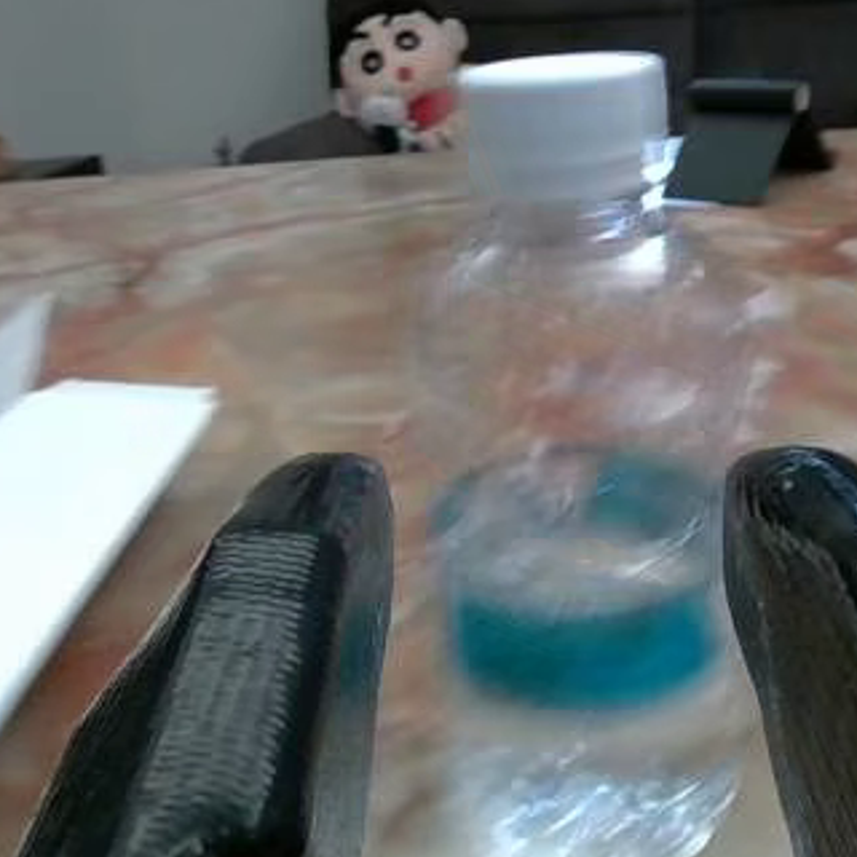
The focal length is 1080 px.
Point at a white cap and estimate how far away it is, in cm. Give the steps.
Pixel: (561, 127)
Edge pixels: (464, 128), (665, 128)
Span in the image = 665 - 464 = 201 px
Real span ≈ 3.0 cm
Depth = focal length × real span / span in the image = 1080 × 3.0 / 201 = 16.1 cm
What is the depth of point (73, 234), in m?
0.735
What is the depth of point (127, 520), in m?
0.268
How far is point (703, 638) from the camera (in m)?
0.177
